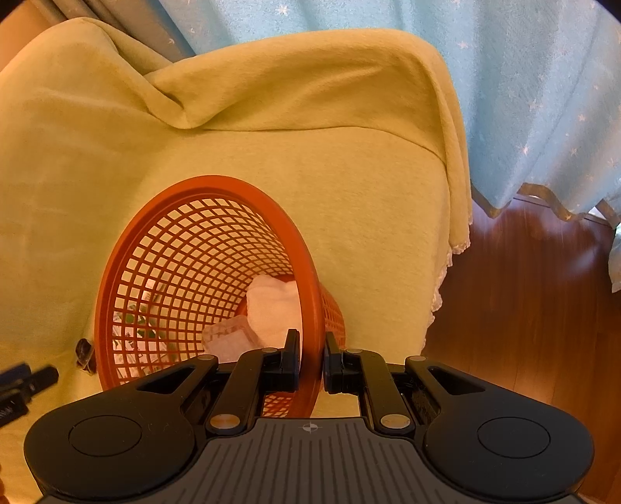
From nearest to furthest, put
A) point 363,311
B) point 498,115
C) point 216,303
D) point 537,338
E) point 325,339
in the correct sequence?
point 325,339
point 216,303
point 363,311
point 498,115
point 537,338

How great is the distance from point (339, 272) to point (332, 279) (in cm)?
1.2

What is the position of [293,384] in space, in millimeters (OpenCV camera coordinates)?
(-6, 39, 94)

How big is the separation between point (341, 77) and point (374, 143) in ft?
0.393

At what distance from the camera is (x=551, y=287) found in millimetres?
620

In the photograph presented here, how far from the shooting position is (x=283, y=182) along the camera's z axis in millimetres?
432

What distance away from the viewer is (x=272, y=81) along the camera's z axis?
39.1 centimetres

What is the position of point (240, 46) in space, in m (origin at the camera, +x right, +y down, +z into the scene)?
(-0.110, -0.360, 0.355)

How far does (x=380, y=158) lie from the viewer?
16.12 inches

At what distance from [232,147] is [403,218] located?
33.9 centimetres

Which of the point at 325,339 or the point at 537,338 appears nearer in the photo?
the point at 325,339

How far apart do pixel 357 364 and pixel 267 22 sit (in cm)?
58.3

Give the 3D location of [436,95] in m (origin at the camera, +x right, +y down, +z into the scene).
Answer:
(0.176, -0.243, 0.323)

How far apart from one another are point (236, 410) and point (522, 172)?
711mm

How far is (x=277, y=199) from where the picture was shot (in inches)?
16.62

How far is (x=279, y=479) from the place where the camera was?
0.041 meters

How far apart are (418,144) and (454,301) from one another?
45.3 cm

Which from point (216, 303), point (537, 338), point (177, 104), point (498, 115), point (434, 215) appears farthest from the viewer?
point (537, 338)

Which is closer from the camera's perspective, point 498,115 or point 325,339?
point 325,339

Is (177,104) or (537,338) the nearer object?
(177,104)

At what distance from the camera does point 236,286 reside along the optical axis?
26.7 centimetres

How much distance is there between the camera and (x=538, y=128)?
37.2 cm

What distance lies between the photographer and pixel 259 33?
0.414 m
